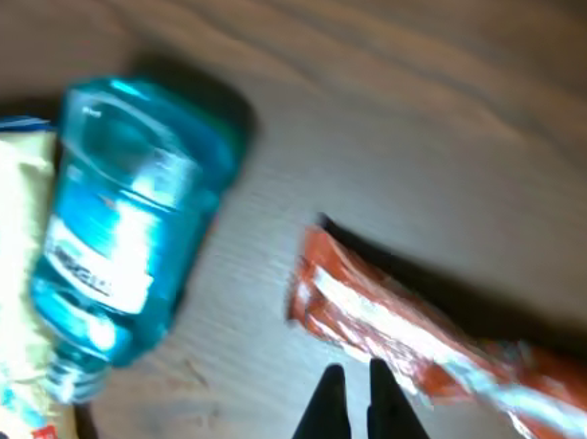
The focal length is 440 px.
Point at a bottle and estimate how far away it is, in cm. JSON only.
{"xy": [152, 151], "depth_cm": 17.7}
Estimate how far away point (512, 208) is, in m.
0.185
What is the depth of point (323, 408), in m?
0.072
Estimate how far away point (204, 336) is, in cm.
24.4
